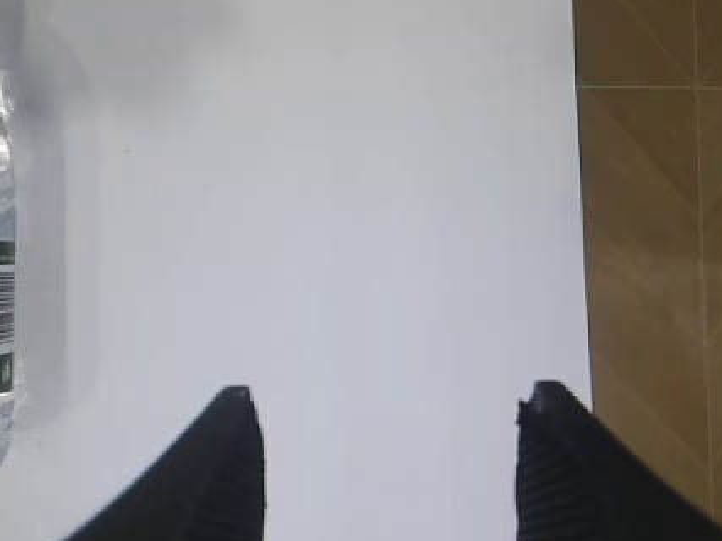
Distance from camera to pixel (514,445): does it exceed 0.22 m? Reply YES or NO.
YES
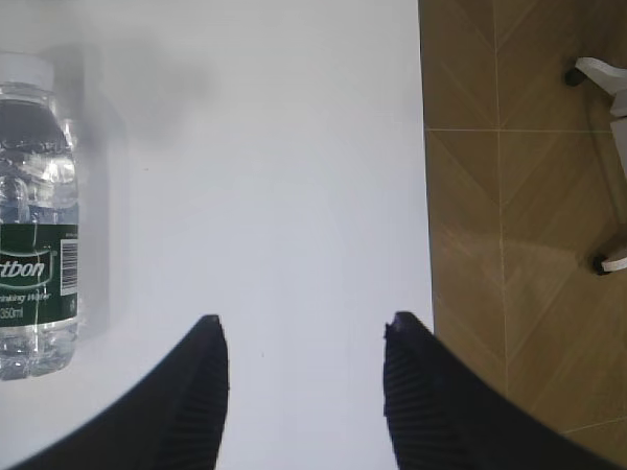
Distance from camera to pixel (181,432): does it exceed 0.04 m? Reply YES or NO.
YES
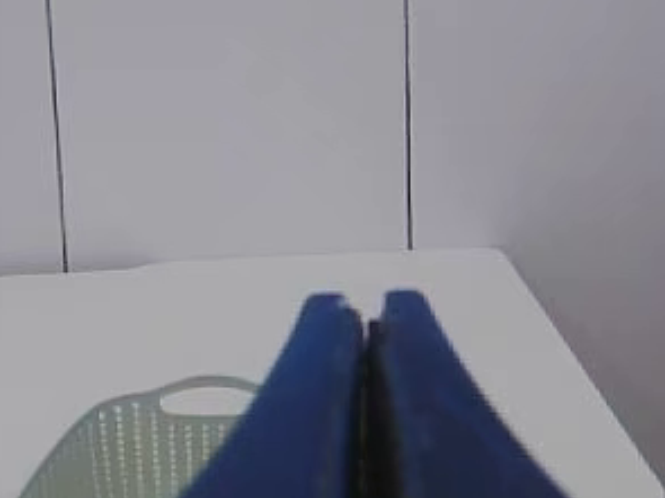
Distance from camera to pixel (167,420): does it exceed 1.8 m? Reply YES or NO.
NO
